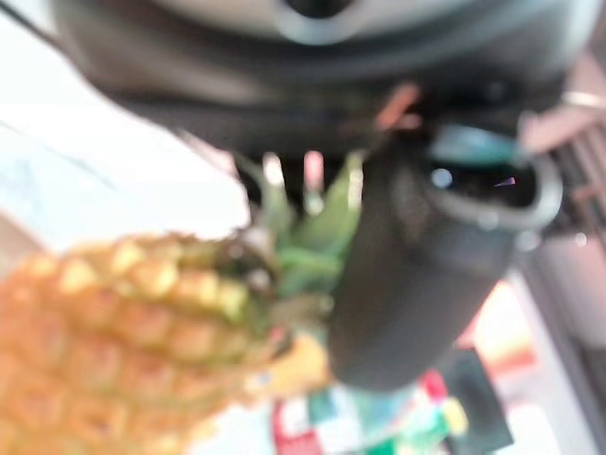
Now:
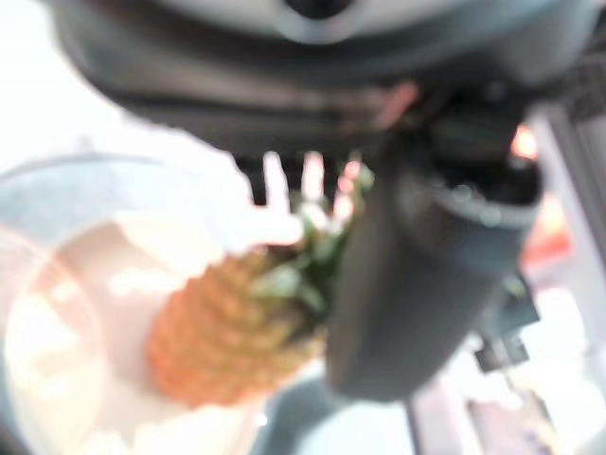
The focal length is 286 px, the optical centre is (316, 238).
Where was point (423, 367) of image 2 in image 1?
on the gripper
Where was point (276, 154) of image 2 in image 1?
on the gripper
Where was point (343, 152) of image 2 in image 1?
on the gripper
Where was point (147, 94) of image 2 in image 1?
on the gripper
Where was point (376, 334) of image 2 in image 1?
on the gripper
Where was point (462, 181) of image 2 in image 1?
on the gripper
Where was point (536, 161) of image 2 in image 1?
on the gripper
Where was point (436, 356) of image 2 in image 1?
on the gripper
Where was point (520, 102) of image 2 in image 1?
on the gripper
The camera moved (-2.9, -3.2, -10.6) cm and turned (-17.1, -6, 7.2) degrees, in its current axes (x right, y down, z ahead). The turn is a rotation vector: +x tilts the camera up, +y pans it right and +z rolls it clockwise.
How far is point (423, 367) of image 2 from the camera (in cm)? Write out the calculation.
In image 1: it moves with the camera, so can't triangulate
Estimated depth ~ 7.9 cm
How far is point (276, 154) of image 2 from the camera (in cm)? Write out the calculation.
In image 1: it moves with the camera, so can't triangulate
Estimated depth ~ 7.3 cm
